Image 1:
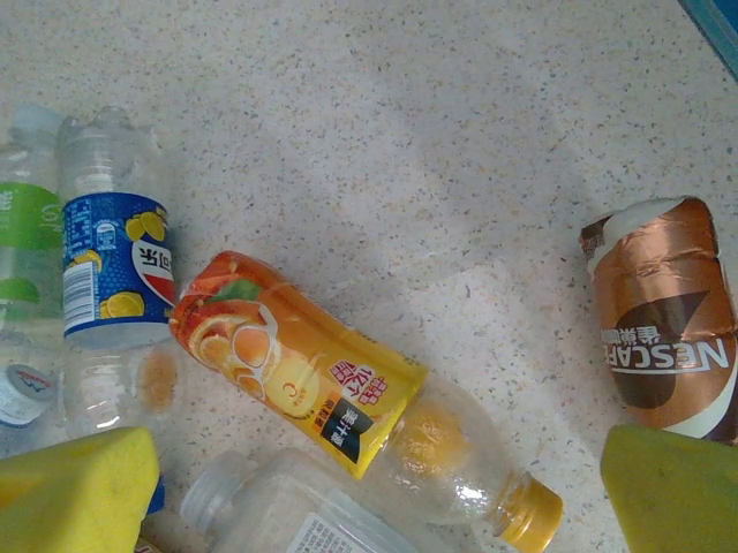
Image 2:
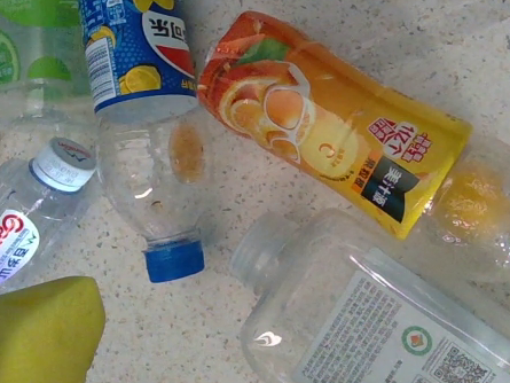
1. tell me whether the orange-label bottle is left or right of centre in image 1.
left
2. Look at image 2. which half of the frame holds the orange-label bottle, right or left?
right
